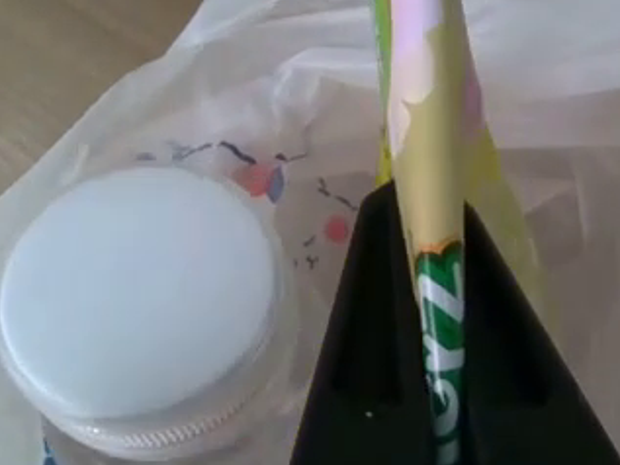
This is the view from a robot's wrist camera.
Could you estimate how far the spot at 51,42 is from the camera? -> about 0.342 m
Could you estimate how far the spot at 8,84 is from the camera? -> about 0.330 m
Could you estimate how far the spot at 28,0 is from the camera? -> about 0.356 m
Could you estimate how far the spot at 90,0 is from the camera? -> about 0.355 m
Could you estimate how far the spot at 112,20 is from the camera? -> about 0.349 m
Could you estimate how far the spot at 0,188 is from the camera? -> about 0.304 m
